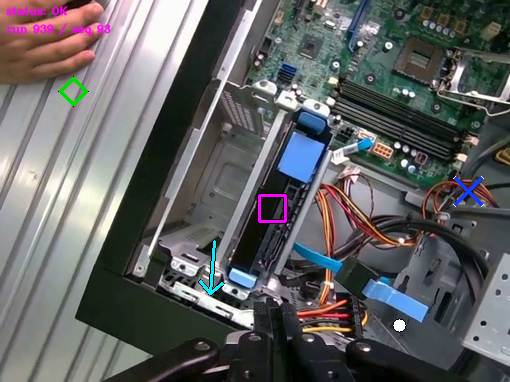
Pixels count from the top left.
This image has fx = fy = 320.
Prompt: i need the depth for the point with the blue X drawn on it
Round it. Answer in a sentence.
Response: Along the camera's viewing axis, the point with the blue X drawn on it is 28 cm out.

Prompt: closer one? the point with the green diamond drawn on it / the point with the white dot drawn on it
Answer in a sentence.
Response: Between the point with the green diamond drawn on it and the point with the white dot drawn on it, the lens is nearest to the point with the white dot drawn on it.

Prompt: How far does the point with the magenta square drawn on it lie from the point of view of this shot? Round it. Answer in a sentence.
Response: The distance from the camera to the point with the magenta square drawn on it is 20 cm.

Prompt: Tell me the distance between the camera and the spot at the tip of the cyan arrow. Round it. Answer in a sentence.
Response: The spot at the tip of the cyan arrow sits 20 cm from the camera.

